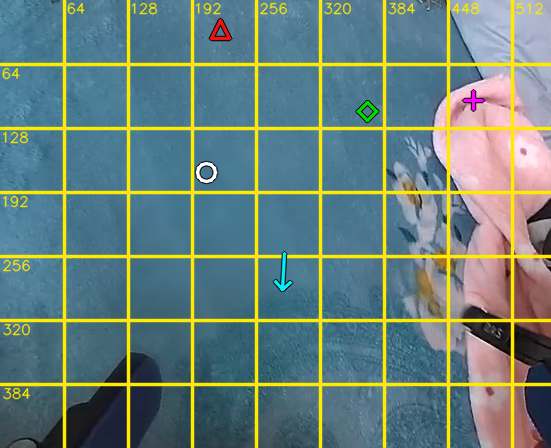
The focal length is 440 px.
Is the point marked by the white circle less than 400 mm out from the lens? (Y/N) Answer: Y
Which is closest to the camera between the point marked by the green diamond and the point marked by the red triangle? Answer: The point marked by the red triangle, I think.
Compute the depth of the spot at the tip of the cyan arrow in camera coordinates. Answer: Around 272 mm.
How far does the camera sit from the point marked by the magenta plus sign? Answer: I'd say 402 mm.
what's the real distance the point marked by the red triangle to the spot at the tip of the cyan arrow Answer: That's roughly 199 mm.
